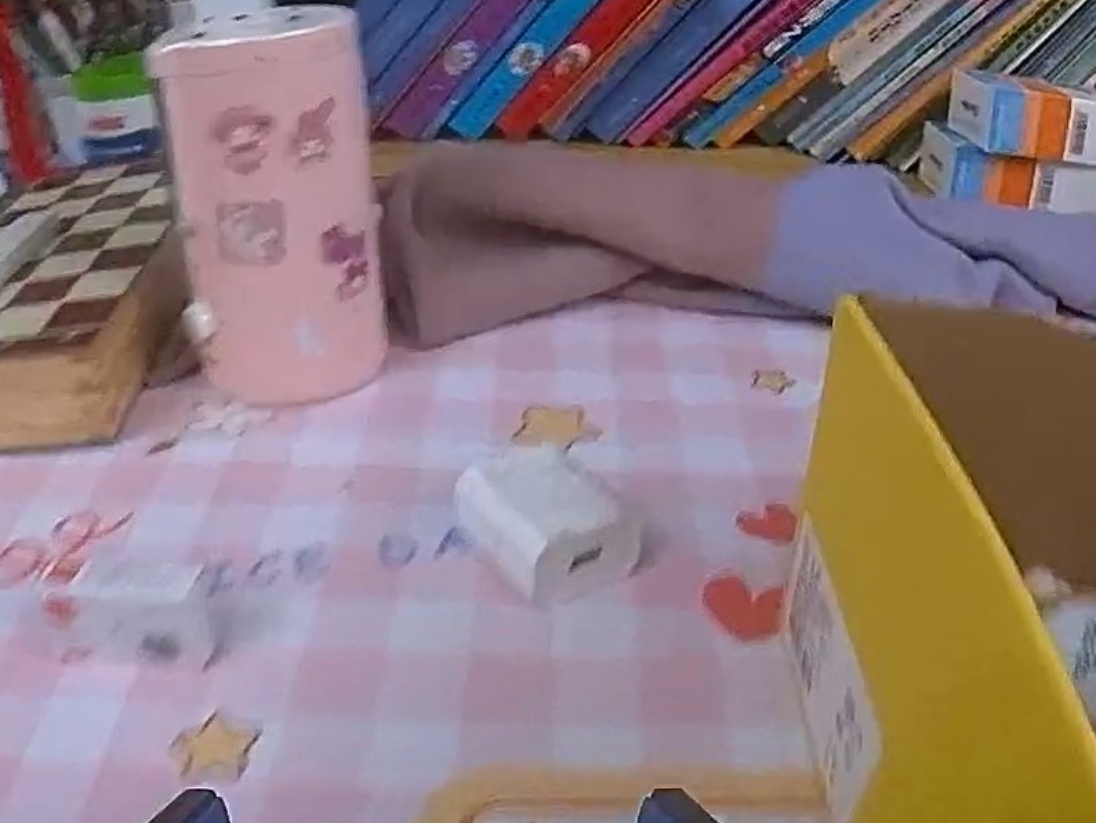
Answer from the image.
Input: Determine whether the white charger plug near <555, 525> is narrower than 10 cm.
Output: yes
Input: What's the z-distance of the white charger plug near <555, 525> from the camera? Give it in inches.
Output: approximately 12.7 in
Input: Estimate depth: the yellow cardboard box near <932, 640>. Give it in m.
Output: approximately 0.189 m
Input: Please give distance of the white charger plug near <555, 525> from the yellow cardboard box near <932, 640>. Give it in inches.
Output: approximately 5.9 in
